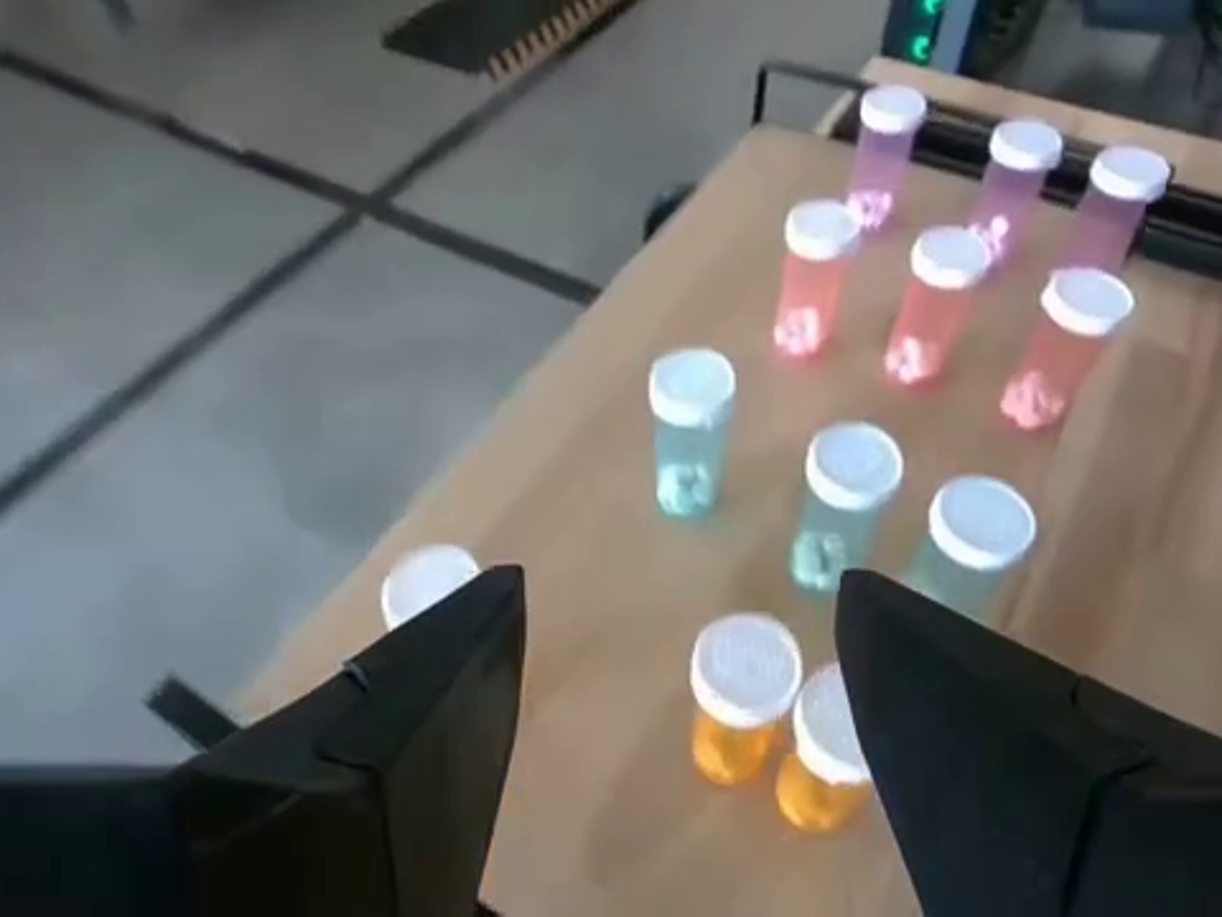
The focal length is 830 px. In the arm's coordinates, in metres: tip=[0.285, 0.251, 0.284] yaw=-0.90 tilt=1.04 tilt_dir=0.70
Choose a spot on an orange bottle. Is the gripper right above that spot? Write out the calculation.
Orange bottle: pixel (744, 661)
Spot straight below the gripper: (687, 883)
Gap right in the picture ≈ 0.015 m
Gap up in the picture ≈ 0.035 m
Picture right, in the arm's axes = (cos(yaw), sin(yaw)) = (cos(-0.90), sin(-0.90)) = (0.622, -0.783)
Picture up, in the arm's axes = (-sin(yaw), cos(yaw)) = (0.783, 0.622)
Move = gap right × picture right + gap up × picture up = 0.015 × (0.622, -0.783) + 0.035 × (0.783, 0.622) = (0.037, 0.010) m
New position = tip + move = (0.285, 0.251) + (0.037, 0.010) = (0.322, 0.261) m
Distance to move = √(0.037² + 0.010²) = 0.038 m
Lined up (within 0.02 m)? 0.038 ≥ 0.02, so no
